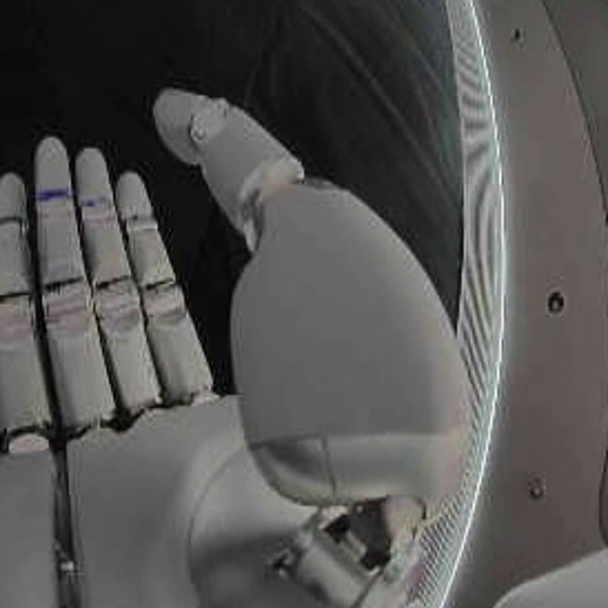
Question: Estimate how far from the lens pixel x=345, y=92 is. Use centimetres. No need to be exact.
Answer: approx. 92 cm

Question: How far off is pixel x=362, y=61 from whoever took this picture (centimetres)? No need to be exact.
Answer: approx. 101 cm

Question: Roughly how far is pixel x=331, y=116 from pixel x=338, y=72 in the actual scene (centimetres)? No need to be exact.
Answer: approx. 16 cm

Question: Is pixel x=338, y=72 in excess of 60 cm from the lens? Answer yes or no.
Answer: yes

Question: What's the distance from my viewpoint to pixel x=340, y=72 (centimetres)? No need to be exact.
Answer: approx. 91 cm

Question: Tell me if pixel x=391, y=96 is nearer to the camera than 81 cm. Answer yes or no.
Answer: no

